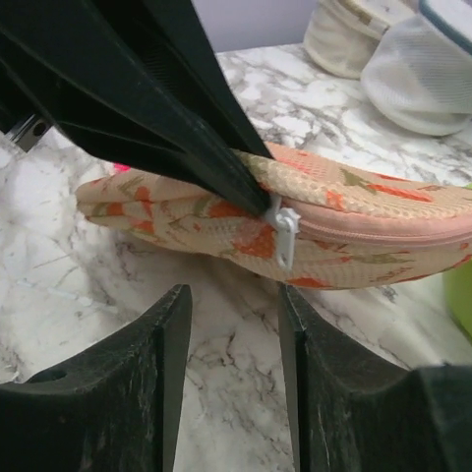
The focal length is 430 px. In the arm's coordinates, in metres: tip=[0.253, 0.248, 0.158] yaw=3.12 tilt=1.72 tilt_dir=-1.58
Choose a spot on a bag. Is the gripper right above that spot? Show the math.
Bag: at (363, 228)
Spot straight below the gripper: (219, 460)
Offset right in the picture ≈ 0.039 m
Offset up in the picture ≈ 0.000 m
Picture right, in the arm's axes = (cos(yaw), sin(yaw)) = (cos(3.12), sin(3.12)) = (-1.000, 0.022)
Picture up, in the arm's axes = (-sin(yaw), cos(yaw)) = (-0.022, -1.000)
Move = offset right × picture right + offset up × picture up = 0.039 × (-1.000, 0.022) + 0.000 × (-0.022, -1.000) = (-0.039, 0.001) m
Target = tip + move = (0.253, 0.248) + (-0.039, 0.001) = (0.214, 0.249) m
Length of the move = √((-0.039)² + 0.001²) = 0.039 m
Lined up (within 0.02 m)? 0.039 ≥ 0.02, so no
